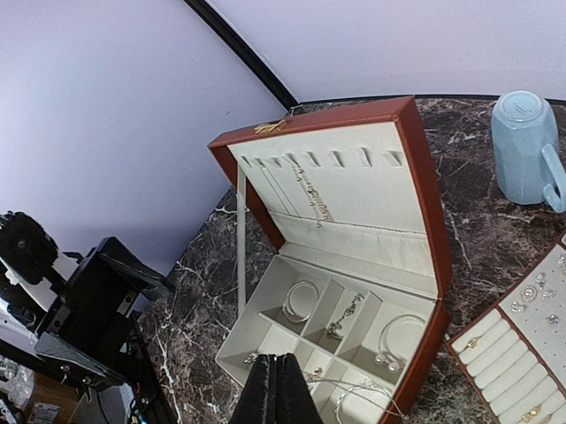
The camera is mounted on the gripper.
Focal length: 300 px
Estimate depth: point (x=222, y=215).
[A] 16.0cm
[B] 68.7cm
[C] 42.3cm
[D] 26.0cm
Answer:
[B]
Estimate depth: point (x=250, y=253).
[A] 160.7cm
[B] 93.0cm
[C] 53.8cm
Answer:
[C]
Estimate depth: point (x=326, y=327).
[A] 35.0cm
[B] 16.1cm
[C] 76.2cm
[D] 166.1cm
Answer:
[A]
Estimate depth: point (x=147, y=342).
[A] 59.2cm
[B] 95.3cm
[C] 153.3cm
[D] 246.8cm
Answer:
[A]
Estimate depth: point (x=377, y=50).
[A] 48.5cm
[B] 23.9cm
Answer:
[A]
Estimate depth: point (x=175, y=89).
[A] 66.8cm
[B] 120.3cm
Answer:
[A]
